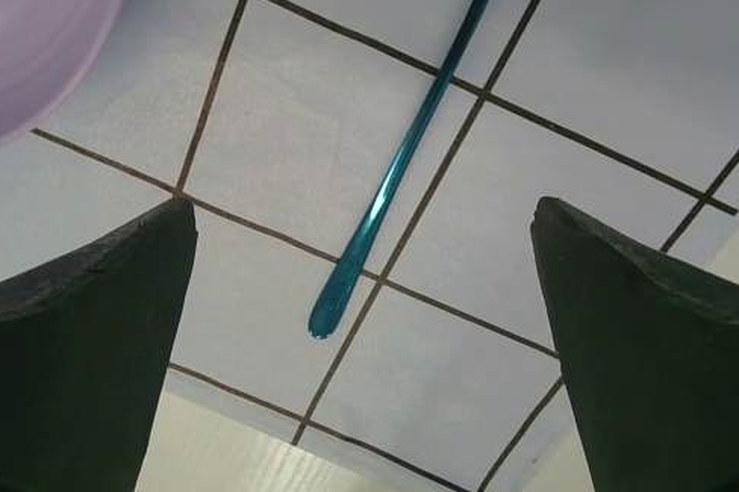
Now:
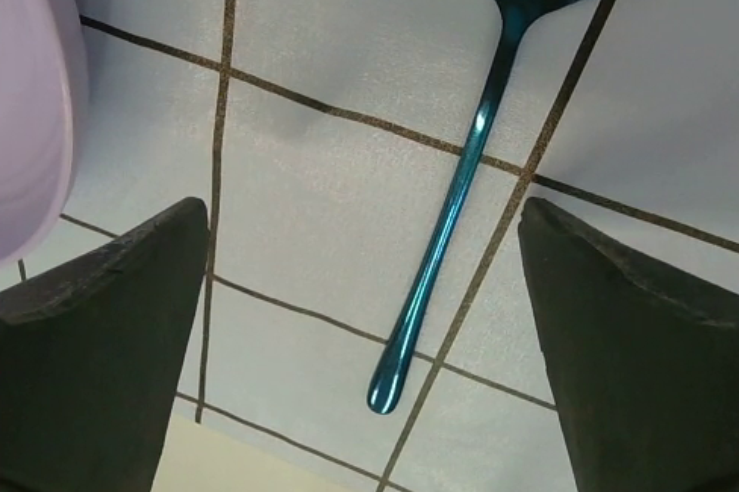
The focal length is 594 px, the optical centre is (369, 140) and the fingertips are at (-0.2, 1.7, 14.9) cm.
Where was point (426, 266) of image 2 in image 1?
[387, 184]
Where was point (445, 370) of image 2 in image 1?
[387, 287]
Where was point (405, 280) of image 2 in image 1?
[365, 197]
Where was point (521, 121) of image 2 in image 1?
[486, 48]
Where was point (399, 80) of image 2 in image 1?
[393, 5]
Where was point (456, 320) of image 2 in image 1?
[404, 235]
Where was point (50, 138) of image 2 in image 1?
[51, 39]
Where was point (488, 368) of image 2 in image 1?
[426, 283]
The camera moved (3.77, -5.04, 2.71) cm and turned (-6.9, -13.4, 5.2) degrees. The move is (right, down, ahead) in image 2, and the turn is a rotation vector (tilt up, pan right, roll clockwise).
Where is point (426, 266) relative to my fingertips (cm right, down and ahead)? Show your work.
Match in image 1: (387, 184)
Lens distortion: small
With the camera's turn undone = (387, 184) rotated by (6.9, 13.4, -5.2) degrees = (530, 104)
Parallax in y = 104 − 266 = -162 px
Pixels from centre = 104 − 140 = -36 px
Depth = (focal length × move down − pixels from centre × move ahead) / parallax = (594 × (-5.04) − (-36) × 2.71) / (-162) = (-2993.76 − (-97.56)) / (-162) = -2896.2 / (-162) = 17.9 cm
Right of the camera = (x − centre x) × depth / focal length = (426 − 369) × 17.9 / 594 = 1.7 cm
Down from the camera = (y − centre y) × depth / focal length = (266 − 140) × 17.9 / 594 = 3.8 cm
Offset = (right, down, depth) − fingertips = (1.7, 3.8, 17.9) − (-0.2, 1.7, 14.9) = (1.9, 2.1, 3.0) cm
Would closing now pinch that exact spot? no
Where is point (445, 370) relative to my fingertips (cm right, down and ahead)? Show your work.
Match in image 1: (387, 287)
Lens distortion: small
With the camera's turn undone = (387, 287) rotated by (6.9, 13.4, -5.2) degrees = (538, 208)
Parallax in y = 208 − 370 = -162 px
Pixels from centre = 208 − 140 = 68 px
Depth = (focal length × move down − pixels from centre × move ahead) / parallax = (594 × (-5.04) − 68 × 2.71) / (-162) = (-2993.76 − 184.28) / (-162) = -3178.04 / (-162) = 19.6 cm
Right of the camera = (x − centre x) × depth / focal length = (445 − 369) × 19.6 / 594 = 2.5 cm
Down from the camera = (y − centre y) × depth / focal length = (370 − 140) × 19.6 / 594 = 7.6 cm
Offset = (right, down, depth) − fingertips = (2.5, 7.6, 19.6) − (-0.2, 1.7, 14.9) = (2.7, 5.9, 4.7) cm
Would closing now pinch that exact spot? no
